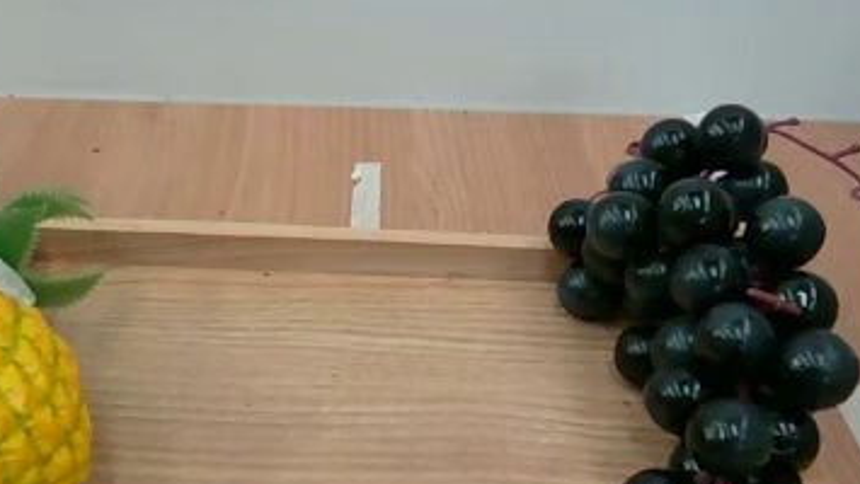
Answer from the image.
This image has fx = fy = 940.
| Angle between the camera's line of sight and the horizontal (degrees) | 34 |
